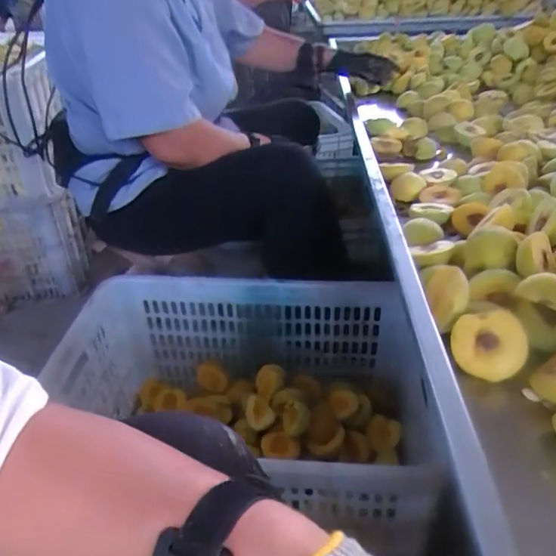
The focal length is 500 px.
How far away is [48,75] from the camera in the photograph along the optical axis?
90.5 centimetres

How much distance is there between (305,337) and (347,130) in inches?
33.26

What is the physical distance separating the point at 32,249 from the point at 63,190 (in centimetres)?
17.6

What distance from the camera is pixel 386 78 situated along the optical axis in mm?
1267

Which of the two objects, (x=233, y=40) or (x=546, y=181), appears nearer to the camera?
(x=546, y=181)

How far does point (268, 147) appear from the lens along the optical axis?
2.757 ft

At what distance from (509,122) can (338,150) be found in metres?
0.636

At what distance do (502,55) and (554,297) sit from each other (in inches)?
39.75

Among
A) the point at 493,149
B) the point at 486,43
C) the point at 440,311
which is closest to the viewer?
the point at 440,311

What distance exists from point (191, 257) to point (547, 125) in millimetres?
879

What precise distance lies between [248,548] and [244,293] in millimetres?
651

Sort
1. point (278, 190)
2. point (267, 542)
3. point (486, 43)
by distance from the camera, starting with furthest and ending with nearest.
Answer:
point (486, 43)
point (278, 190)
point (267, 542)

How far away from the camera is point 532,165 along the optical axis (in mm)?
775

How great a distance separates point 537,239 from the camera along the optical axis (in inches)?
21.00

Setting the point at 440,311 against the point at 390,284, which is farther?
the point at 390,284

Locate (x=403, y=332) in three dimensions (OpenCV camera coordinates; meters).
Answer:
(0.218, 0.095, 0.871)

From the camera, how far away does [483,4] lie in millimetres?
2010

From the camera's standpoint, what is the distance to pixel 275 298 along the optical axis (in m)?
0.855

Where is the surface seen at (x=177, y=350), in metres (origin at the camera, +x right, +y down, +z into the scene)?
(-0.192, 0.137, 0.956)

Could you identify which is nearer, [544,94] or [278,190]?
[278,190]

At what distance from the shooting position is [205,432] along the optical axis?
0.350 m

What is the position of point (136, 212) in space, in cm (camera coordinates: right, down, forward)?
(-27.1, -12.5, 96.2)

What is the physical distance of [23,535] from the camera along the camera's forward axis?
248 millimetres
